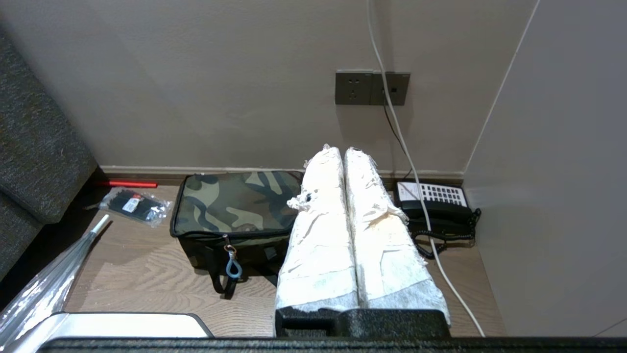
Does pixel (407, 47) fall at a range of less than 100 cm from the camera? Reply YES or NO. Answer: YES.
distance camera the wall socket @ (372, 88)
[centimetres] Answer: 78 cm or so.
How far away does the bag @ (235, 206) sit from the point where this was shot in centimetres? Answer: 78 cm, roughly.
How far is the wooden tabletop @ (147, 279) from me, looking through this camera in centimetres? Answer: Roughly 85 cm.
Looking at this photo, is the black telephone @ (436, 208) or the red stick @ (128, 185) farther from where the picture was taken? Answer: The red stick is deeper.
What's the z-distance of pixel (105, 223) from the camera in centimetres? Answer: The camera is 96 cm from pixel (105, 223).
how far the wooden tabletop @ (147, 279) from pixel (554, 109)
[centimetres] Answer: 103 cm
